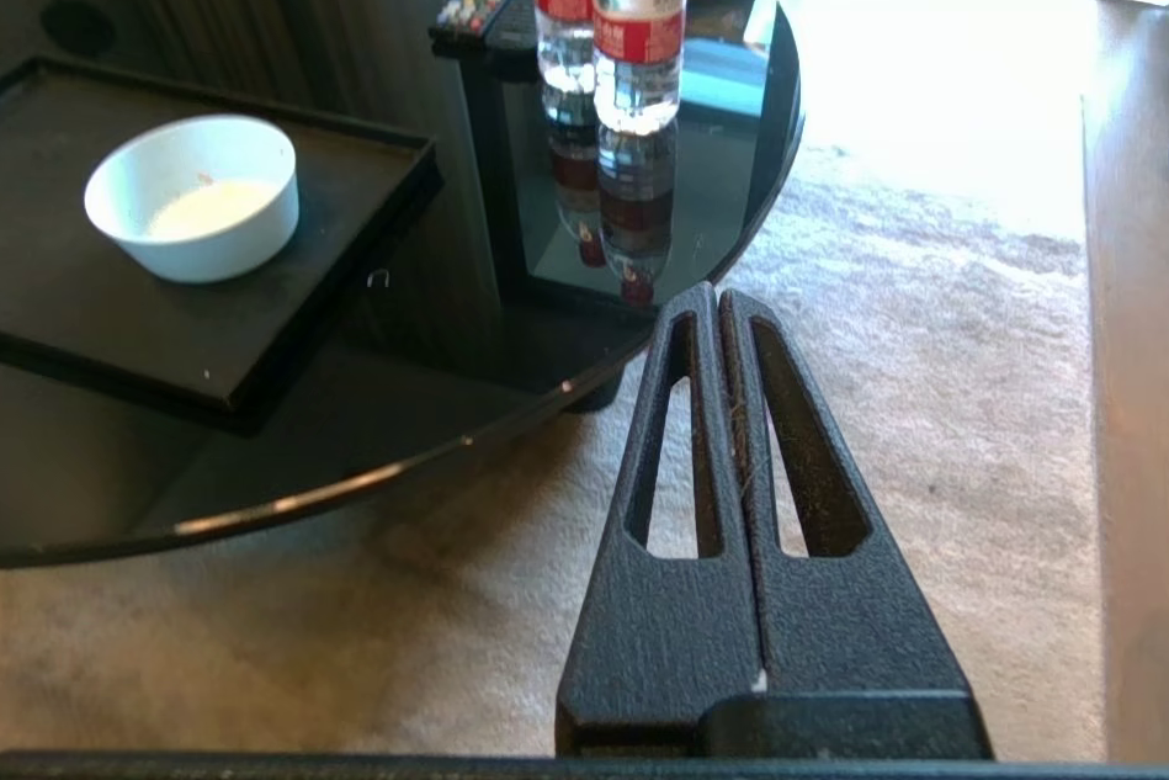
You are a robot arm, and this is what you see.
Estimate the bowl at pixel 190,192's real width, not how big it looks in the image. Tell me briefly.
Close to 12.1 cm.
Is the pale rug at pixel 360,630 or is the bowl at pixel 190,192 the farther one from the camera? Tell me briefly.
The farther one is the pale rug.
